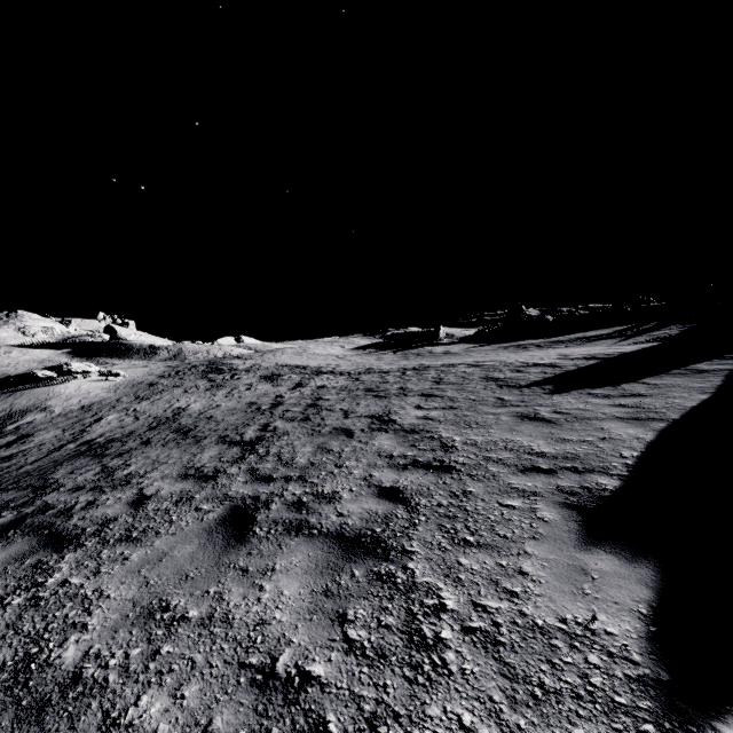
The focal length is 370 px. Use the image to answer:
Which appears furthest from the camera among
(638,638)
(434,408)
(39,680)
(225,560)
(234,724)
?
(434,408)

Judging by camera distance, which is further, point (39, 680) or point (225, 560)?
point (225, 560)

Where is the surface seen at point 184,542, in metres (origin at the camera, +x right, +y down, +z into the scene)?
(-2.11, 2.05, 4.27)

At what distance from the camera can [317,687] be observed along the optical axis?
2199mm

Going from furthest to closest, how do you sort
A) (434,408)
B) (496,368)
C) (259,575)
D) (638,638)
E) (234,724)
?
(496,368), (434,408), (259,575), (638,638), (234,724)

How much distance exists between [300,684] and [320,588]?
35.3 inches

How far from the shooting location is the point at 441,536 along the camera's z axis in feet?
12.0

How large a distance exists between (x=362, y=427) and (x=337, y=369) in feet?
60.2

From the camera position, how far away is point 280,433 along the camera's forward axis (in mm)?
9258

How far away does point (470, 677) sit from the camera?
84.4 inches

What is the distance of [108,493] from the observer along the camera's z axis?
6523 millimetres

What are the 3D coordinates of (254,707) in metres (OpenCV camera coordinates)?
(-0.65, 1.98, 2.13)

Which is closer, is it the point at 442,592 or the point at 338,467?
the point at 442,592

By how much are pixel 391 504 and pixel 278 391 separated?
1467cm

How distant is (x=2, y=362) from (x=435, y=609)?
65912 millimetres

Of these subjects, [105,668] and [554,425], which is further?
[554,425]

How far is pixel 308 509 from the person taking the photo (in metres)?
4.67

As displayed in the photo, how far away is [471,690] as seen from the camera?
2068mm

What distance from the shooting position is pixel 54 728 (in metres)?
2.18

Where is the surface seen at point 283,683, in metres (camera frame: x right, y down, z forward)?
(-0.51, 1.95, 2.26)

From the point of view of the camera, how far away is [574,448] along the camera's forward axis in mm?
5570

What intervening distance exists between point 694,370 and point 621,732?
1173 cm

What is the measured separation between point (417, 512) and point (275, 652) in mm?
2087
